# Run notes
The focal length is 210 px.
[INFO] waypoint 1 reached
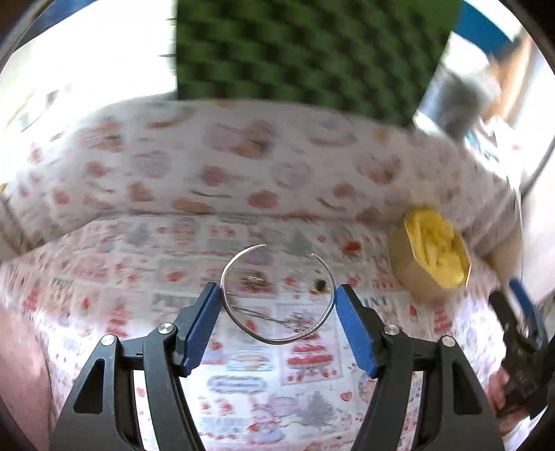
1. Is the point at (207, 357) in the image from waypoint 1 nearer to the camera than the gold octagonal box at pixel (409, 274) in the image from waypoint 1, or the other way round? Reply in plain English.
The nearer one is the point at (207, 357) in the image from waypoint 1.
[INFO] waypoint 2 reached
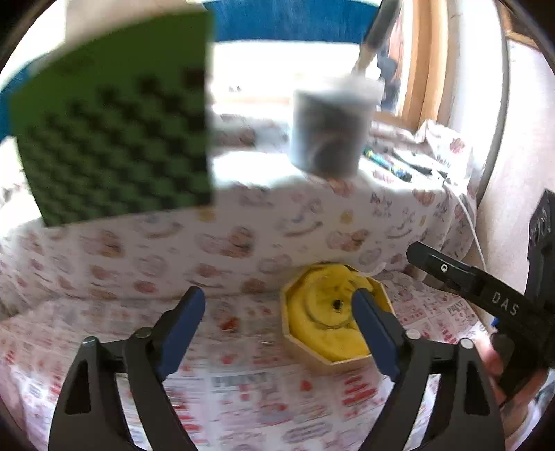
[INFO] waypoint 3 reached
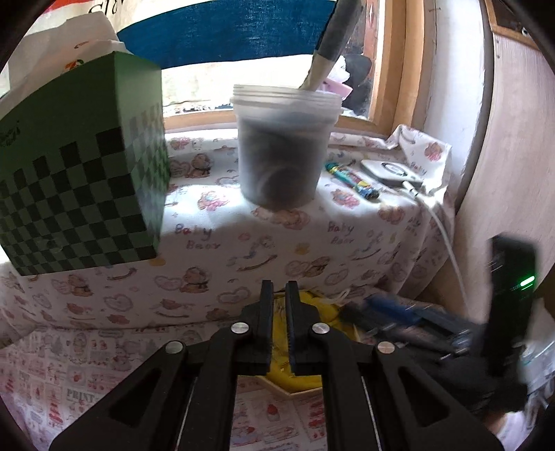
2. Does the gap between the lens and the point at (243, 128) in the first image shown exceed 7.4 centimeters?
Yes
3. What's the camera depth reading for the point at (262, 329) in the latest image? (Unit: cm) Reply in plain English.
Depth: 8.0 centimeters.
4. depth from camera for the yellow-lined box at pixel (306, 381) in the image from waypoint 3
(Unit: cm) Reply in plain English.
It's about 16.7 centimeters away.
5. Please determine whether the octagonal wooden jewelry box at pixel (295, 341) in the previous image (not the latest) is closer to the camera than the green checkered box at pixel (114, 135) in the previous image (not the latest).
No
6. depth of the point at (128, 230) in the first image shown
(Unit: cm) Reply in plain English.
Maybe 20.8 centimeters.
